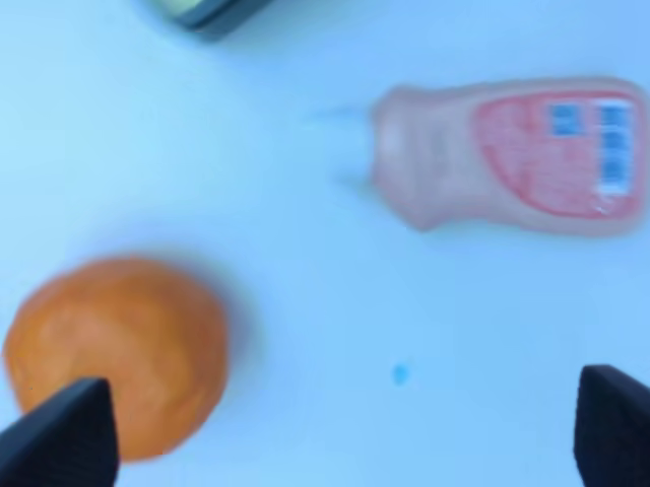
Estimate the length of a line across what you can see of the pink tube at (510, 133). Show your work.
True span ≈ 4.8 cm
Endpoints: (510, 82), (510, 223)
Span in the image = 223 − 82 = 141 px
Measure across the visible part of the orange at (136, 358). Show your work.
True span ≈ 7.0 cm
Endpoints: (24, 302), (218, 400)
Span in the image = √((218 − 24)² + (400 − 302)²) = 217 px
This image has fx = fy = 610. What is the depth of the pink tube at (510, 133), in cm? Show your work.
Depth = focal length × true span ÷ span in the image = 610 × 4.8 ÷ 141 = 20.8 cm
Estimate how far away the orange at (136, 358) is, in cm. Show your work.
Depth = focal length × true span ÷ span in the image = 610 × 7.0 ÷ 217 = 19.7 cm
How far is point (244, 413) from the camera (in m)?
0.25
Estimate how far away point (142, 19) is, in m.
0.22
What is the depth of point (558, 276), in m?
0.24
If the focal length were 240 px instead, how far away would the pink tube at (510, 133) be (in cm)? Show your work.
Depth = focal length × true span ÷ span in the image = 240 × 4.8 ÷ 141 = 8.2 cm
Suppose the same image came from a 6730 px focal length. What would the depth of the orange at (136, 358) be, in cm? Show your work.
Depth = focal length × true span ÷ span in the image = 6730 × 7.0 ÷ 217 = 217.1 cm
